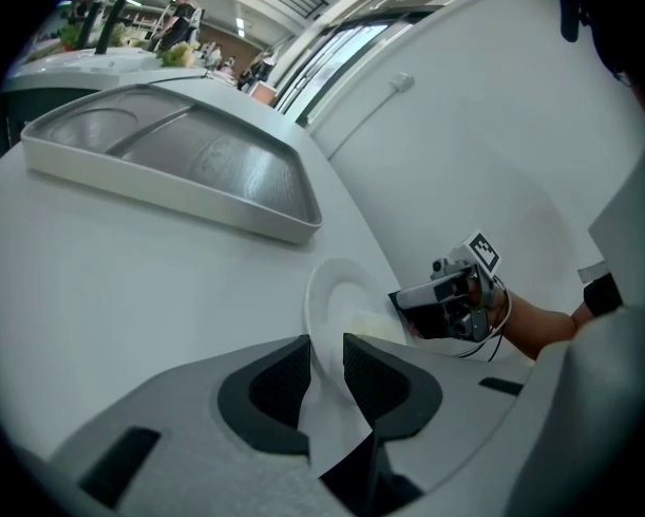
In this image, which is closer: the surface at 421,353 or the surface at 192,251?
The surface at 421,353

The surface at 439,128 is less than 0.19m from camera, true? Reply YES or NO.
NO

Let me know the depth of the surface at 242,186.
0.155m

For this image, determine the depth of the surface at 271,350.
0.081m

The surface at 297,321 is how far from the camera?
0.130m

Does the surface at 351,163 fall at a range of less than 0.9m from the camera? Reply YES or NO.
YES

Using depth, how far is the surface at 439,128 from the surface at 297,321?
0.736m

